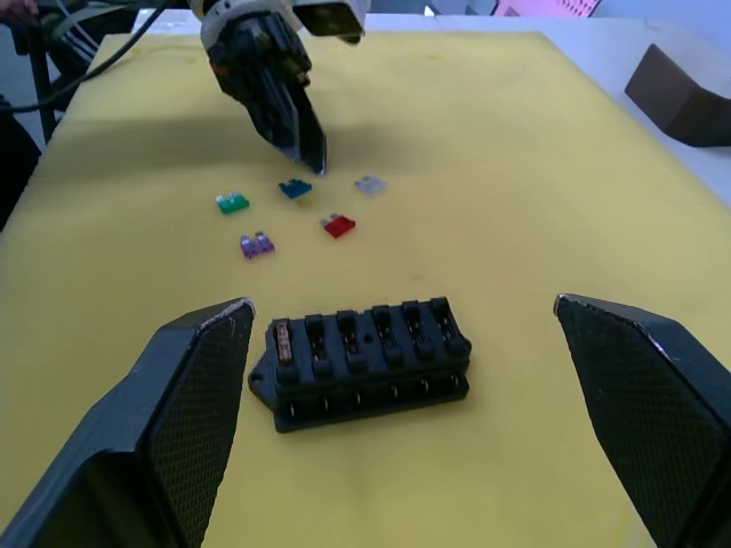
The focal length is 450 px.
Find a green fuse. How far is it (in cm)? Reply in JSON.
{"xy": [232, 202], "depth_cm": 30.4}
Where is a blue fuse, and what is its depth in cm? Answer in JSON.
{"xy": [295, 187], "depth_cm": 32.5}
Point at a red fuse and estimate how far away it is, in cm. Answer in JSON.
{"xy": [336, 225], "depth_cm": 30.5}
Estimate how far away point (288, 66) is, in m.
0.31
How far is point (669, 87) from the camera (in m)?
0.47
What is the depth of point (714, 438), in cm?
5.8
